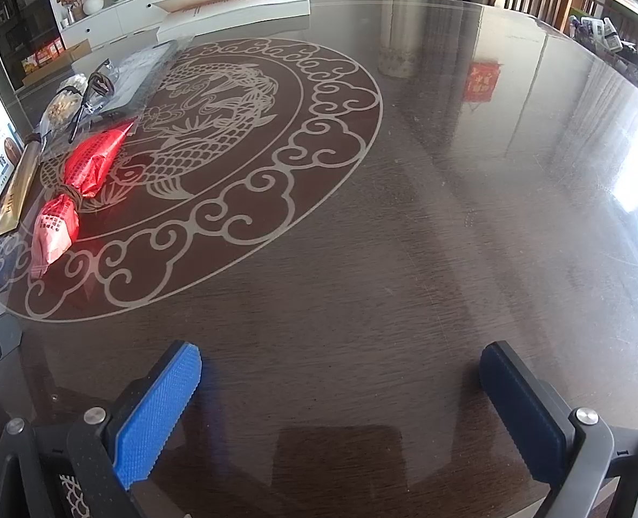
Check: the spot at pixel (299,104) nearer than 100mm to camera?
No
Along the viewing direction, how far away is the spot at pixel (562,405)? Roughly is fine. Tell me briefly.
About 65mm.
The spot at pixel (490,289) closer than the spot at pixel (392,210)?
Yes
How far does the camera sit from the spot at pixel (168,238)? Roughly is fine. Tell me briefly.
I'd estimate 148mm.
